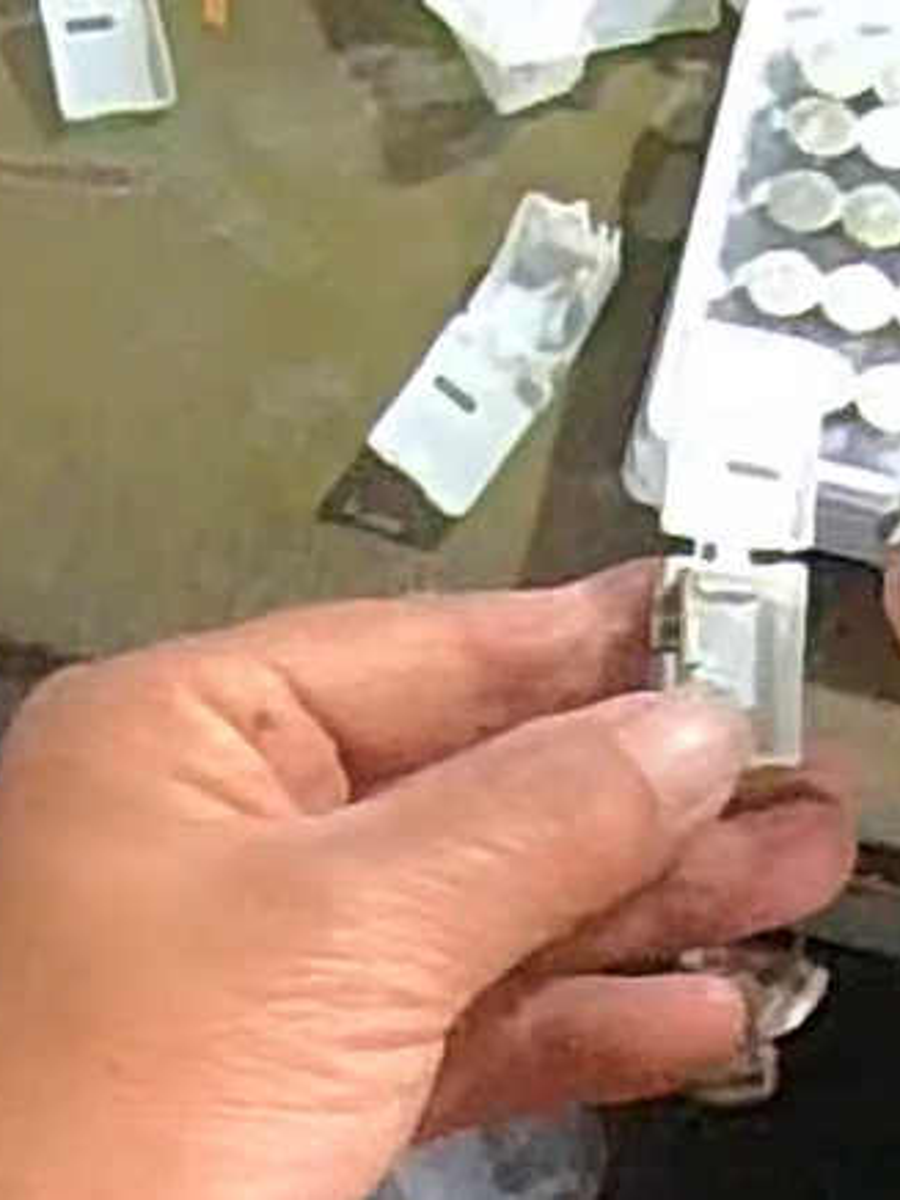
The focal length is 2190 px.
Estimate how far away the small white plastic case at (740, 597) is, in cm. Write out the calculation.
Edges: (776, 333), (751, 767)
Actual size ≈ 5.4 cm
Size in the image = √((776 - 751)² + (767 - 333)²) = 435 px
Distance = focal length · actual size / size in the image = 2190 · 5.4 / 435 = 27.2 cm
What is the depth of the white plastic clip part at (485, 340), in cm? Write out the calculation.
Edges: (590, 205), (410, 480)
Actual size ≈ 5.2 cm
Size in the image = √((590 - 410)² + (480 - 205)²) = 329 px
Distance = focal length · actual size / size in the image = 2190 · 5.2 / 329 = 34.6 cm
